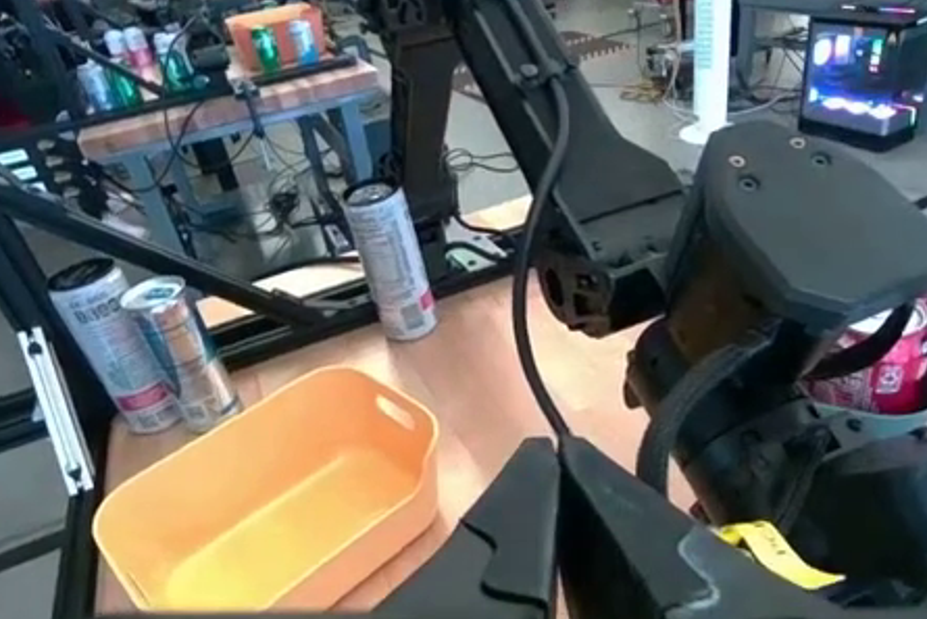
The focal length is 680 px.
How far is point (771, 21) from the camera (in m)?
3.790
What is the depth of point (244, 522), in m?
0.514
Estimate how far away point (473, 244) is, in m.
0.796
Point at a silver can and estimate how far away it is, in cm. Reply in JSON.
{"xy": [157, 303], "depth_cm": 55.6}
